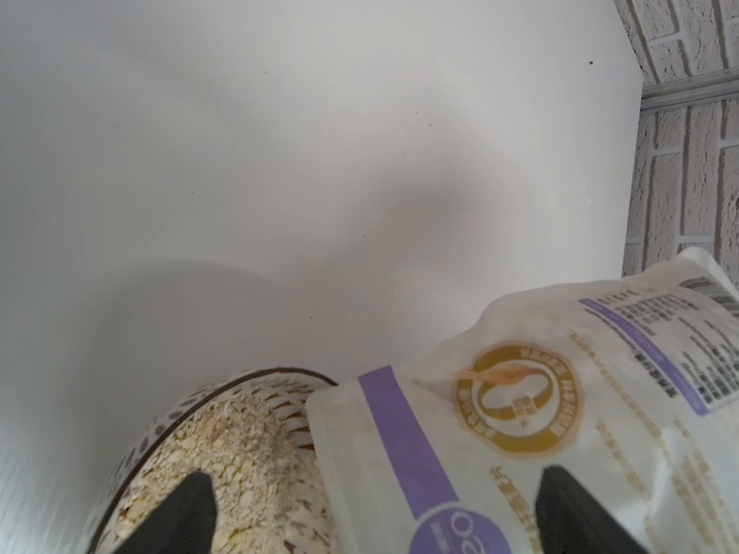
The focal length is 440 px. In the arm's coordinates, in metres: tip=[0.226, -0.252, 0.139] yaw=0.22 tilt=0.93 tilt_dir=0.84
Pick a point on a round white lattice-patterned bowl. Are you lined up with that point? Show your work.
Round white lattice-patterned bowl: pixel (164, 422)
Where the gripper would land if lowered straight down: (219, 398)
Error right in the picture ≈ -0.017 m
Error up in the picture ≈ -0.002 m
Picture right, in the arm's axes = (cos(yaw), sin(yaw)) = (cos(0.22), sin(0.22)) = (0.976, 0.218)
Picture up, in the arm's axes = (-sin(yaw), cos(yaw)) = (-0.218, 0.976)
Move = error right × picture right + error up × picture up = -0.017 × (0.976, 0.218) + (-0.002) × (-0.218, 0.976) = (-0.016, -0.006) m
New position = tip + move = (0.226, -0.252) + (-0.016, -0.006) = (0.210, -0.258) m
Length of the move = √((-0.016)² + (-0.006)²) = 0.017 m
Lined up (within 0.02 m)? 0.017 < 0.02, so yes
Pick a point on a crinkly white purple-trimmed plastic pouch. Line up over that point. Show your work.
Crinkly white purple-trimmed plastic pouch: pixel (610, 428)
Where the gripper would land if lowered straight down: (219, 398)
Error right in the picture ≈ 0.080 m
Error up in the picture ≈ -0.007 m
Picture right, in the arm's axes = (cos(yaw), sin(yaw)) = (cos(0.22), sin(0.22)) = (0.976, 0.218)
Picture up, in the arm's axes = (-sin(yaw), cos(yaw)) = (-0.218, 0.976)
Move = error right × picture right + error up × picture up = 0.080 × (0.976, 0.218) + (-0.007) × (-0.218, 0.976) = (0.080, 0.011) m
New position = tip + move = (0.226, -0.252) + (0.080, 0.011) = (0.306, -0.241) m
Length of the move = √(0.080² + 0.011²) = 0.081 m
Lined up before the move (within 0.02 m)? 0.081 ≥ 0.02, so no
